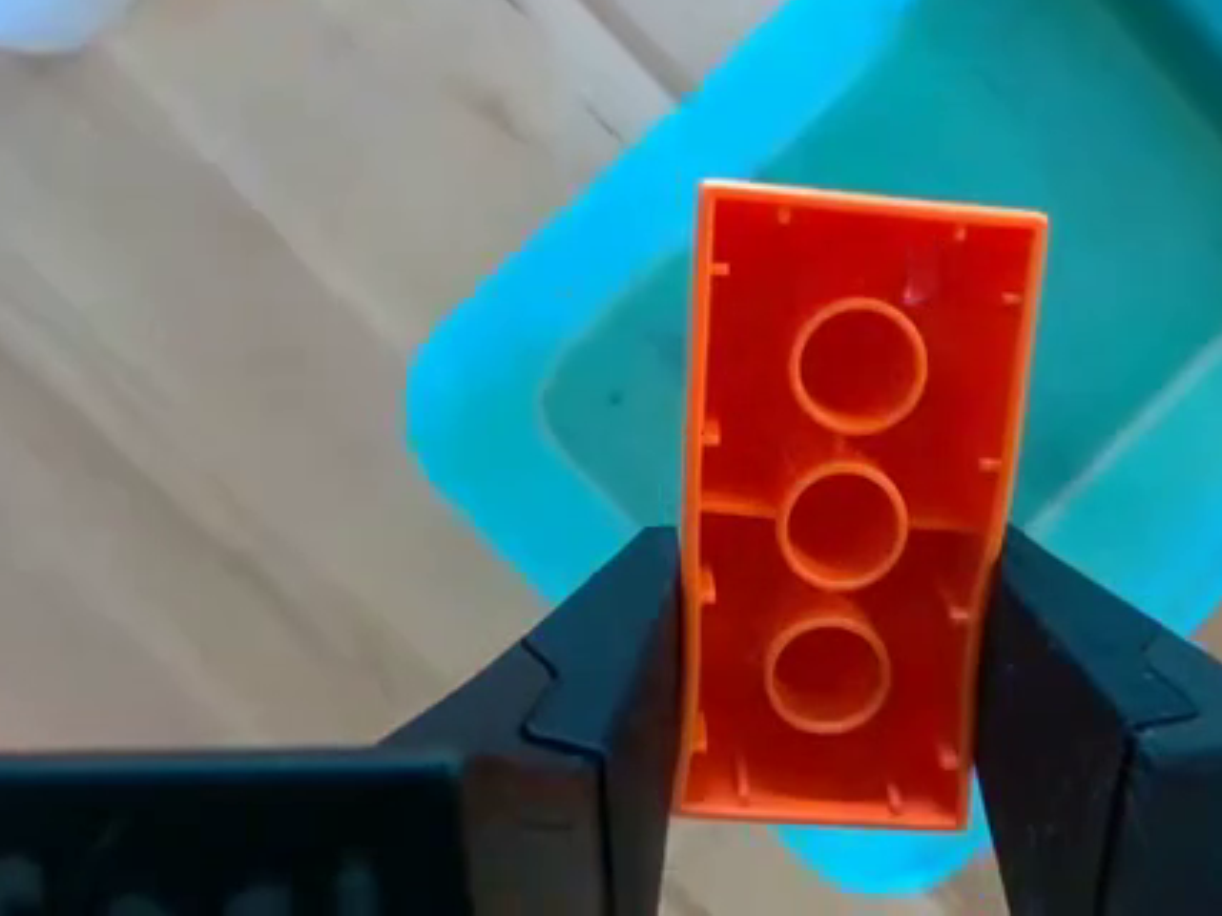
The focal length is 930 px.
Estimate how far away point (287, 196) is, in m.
0.215
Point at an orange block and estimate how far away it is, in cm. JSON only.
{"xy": [859, 290], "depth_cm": 8.6}
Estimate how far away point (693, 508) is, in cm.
8.8
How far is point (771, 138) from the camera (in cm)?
21.5
